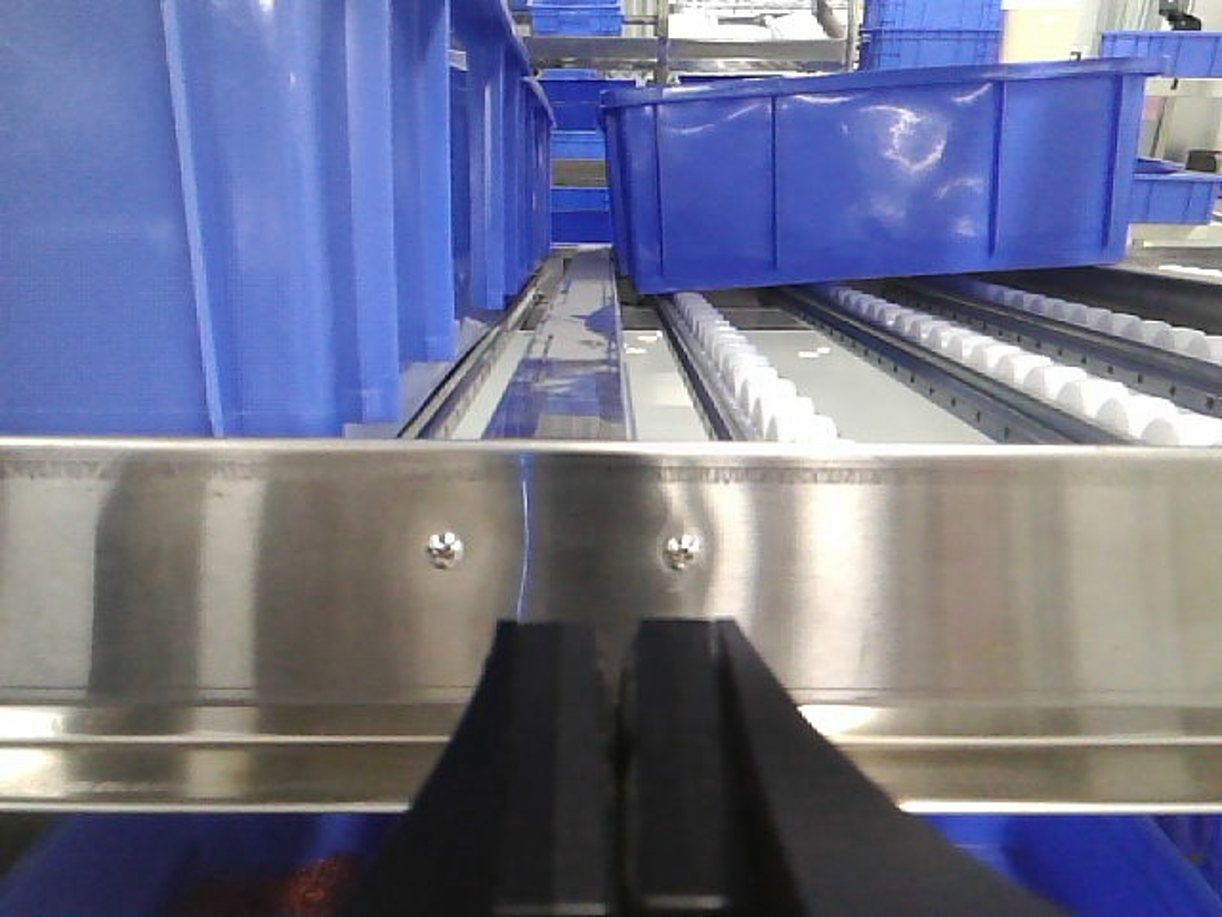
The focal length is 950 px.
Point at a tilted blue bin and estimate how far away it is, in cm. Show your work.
Pixel: (881, 163)
Edge pixels: (613, 191), (1137, 158)
Size in pixels = √((1137 - 613)² + (191 - 158)²) = 525 px
True size ≈ 44.4 cm
Depth = focal length × true size / size in pixels = 950 × 44.4 / 525 = 80.3 cm
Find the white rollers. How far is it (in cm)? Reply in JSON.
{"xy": [762, 381], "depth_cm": 44.1}
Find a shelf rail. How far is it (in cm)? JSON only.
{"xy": [611, 554], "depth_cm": 23.0}
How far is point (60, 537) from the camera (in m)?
0.222
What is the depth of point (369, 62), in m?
0.248
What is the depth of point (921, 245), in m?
0.829
